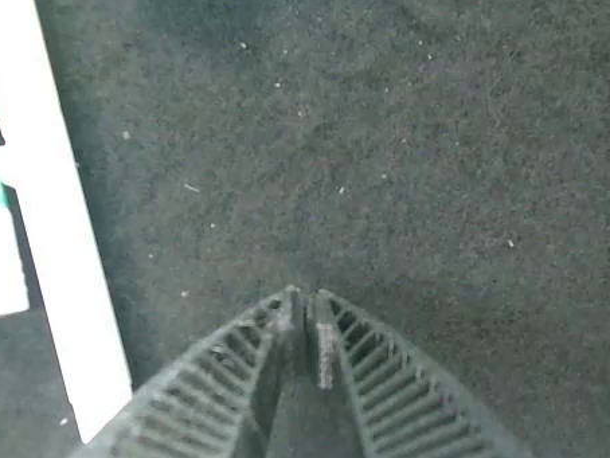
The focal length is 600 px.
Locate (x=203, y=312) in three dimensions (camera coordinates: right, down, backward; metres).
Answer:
(-0.022, 0.018, -0.136)

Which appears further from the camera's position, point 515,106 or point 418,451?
point 515,106

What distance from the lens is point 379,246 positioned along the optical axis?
0.14 meters

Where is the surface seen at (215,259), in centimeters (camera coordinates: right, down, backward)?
(-2.0, 0.7, -13.7)

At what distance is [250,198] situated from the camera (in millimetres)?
138

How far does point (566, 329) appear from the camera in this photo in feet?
0.43

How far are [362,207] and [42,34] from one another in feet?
0.27

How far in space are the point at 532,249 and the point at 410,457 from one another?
65mm

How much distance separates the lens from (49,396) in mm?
137

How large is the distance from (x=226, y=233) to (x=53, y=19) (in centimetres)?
6.2

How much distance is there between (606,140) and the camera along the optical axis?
133mm

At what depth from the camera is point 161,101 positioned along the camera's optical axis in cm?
14.0

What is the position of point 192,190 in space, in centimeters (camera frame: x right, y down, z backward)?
(-2.5, -0.9, -13.8)

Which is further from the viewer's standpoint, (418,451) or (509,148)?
(509,148)

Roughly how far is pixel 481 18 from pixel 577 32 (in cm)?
2.2

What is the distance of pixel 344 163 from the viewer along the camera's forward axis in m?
0.14

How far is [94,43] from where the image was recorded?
0.14 meters

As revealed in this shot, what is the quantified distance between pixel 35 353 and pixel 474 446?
0.319ft

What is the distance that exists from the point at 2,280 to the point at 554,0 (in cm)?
13.9

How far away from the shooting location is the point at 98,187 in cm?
14.0

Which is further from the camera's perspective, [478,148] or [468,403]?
[478,148]
